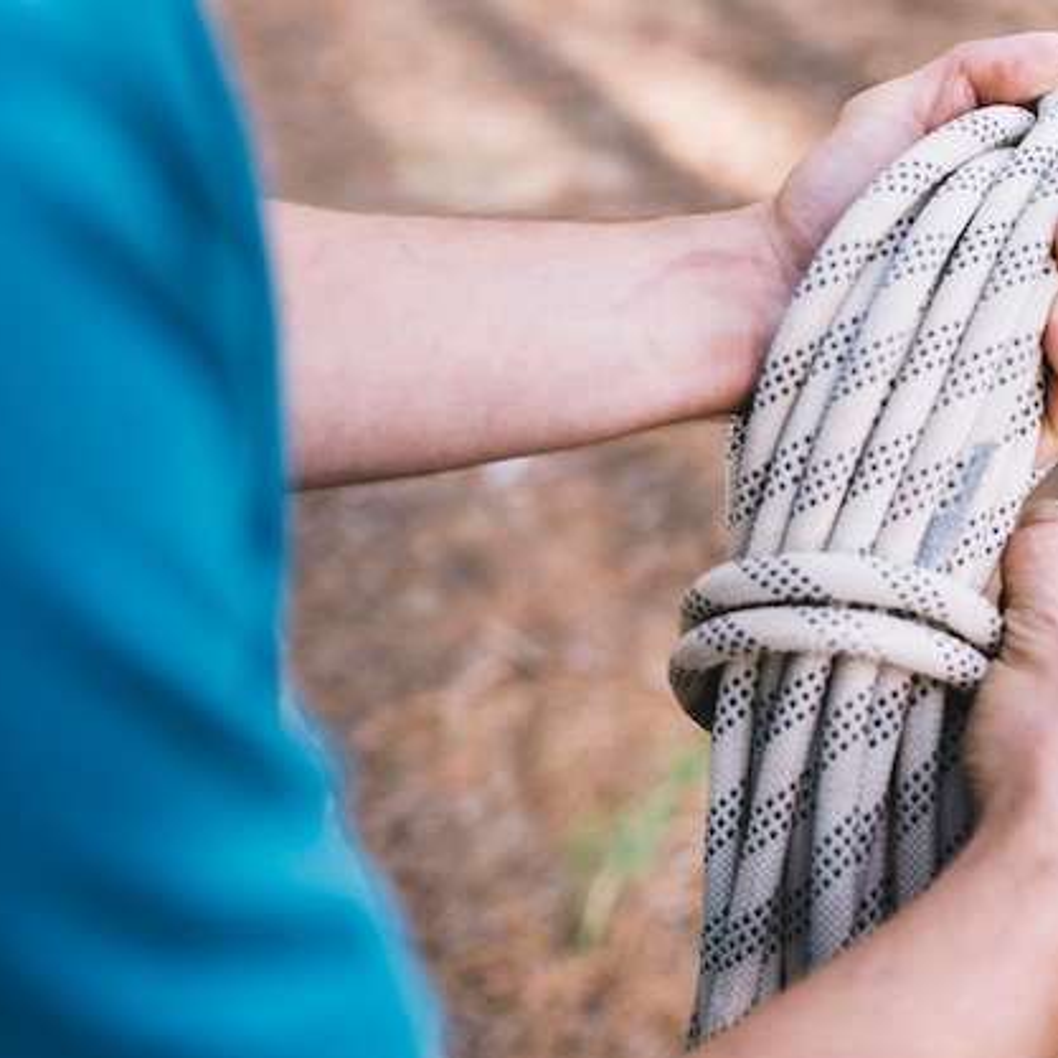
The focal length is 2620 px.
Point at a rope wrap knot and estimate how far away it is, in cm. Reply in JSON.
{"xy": [830, 620], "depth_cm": 61.1}
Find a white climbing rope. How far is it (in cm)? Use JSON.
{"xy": [899, 541], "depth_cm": 62.3}
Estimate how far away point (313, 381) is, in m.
0.664
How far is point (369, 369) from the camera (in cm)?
67.1
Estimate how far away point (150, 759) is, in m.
0.412
